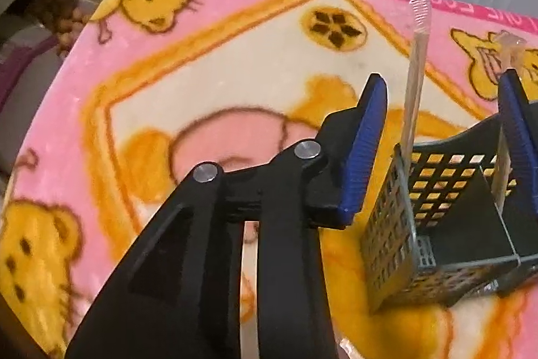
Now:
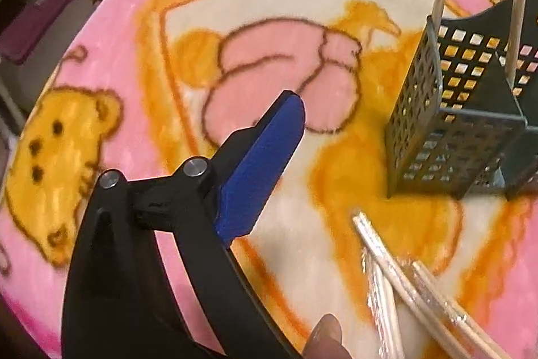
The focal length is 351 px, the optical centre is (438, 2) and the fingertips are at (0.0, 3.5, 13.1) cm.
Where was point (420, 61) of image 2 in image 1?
[390, 196]
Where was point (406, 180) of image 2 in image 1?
[389, 301]
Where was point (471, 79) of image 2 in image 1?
[452, 192]
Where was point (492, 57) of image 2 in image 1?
[476, 171]
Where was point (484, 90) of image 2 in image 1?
[467, 203]
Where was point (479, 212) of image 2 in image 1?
[471, 317]
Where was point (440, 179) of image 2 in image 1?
[426, 296]
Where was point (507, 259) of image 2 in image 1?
[503, 358]
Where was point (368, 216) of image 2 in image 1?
[351, 340]
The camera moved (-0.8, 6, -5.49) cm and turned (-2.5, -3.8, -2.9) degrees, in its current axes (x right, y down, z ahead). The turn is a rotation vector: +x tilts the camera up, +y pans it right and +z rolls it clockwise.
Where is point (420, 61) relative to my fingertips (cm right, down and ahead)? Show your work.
Same point in image 1: (390, 196)
Lens distortion: too large to triangulate
Depth ≈ 23.8 cm
Right of the camera = (x − centre x) × depth / focal length = (420 − 438) × 23.8 / 351 = -1.2 cm
Down from the camera = (y − centre y) × depth / focal length = (61 − 2) × 23.8 / 351 = 4.0 cm
From the fingertips = (right, down, depth) − fingertips = (-1.2, 4.0, 23.8) − (0.0, 3.5, 13.1) = (-1.2, 0.5, 10.7) cm
Between the fingers? no
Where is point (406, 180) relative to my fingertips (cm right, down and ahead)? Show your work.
Same point in image 1: (389, 301)
Lens distortion: too large to triangulate
Depth ≈ 23.4 cm
Right of the camera ≈ -2.3 cm
Down from the camera ≈ 13.2 cm
From the fingertips = (right, down, depth) − fingertips = (-2.3, 13.2, 23.4) − (0.0, 3.5, 13.1) = (-2.3, 9.7, 10.3) cm
Between the fingers? no
